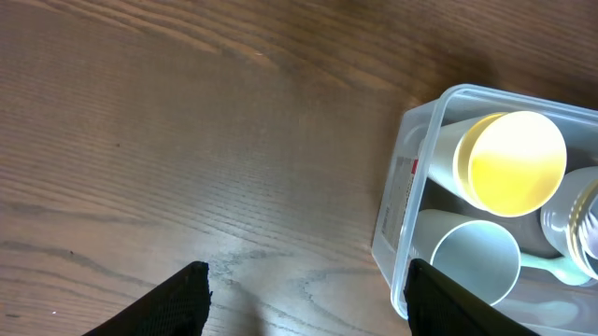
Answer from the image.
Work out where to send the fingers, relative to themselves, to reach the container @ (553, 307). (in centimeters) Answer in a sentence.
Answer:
It needs 29.8 centimeters to the right, 23.2 centimeters down and 17.7 centimeters forward.
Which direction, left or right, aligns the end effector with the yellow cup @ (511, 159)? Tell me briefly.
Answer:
Right!
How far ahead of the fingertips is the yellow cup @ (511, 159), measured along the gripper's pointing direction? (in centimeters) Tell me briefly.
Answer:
14.1 centimeters ahead.
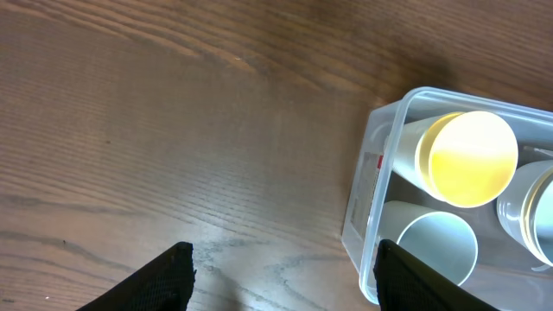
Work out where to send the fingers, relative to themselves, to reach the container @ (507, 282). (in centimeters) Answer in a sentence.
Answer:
It needs 29.2 centimeters to the right, 22.8 centimeters down and 17.8 centimeters forward.
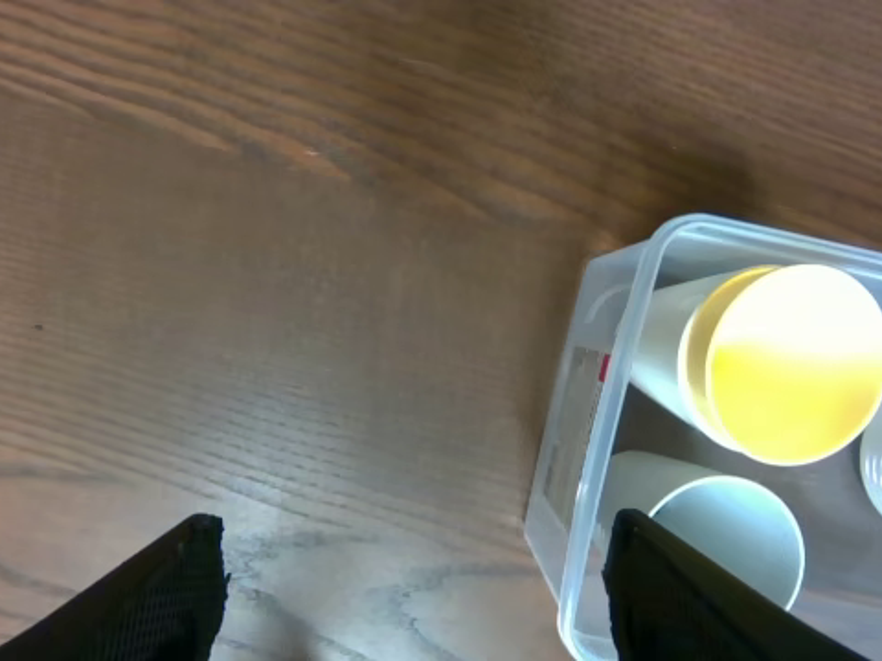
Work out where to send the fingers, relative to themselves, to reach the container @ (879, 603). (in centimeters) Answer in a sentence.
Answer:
It needs 28.4 centimeters to the right, 22.9 centimeters down and 17.6 centimeters forward.
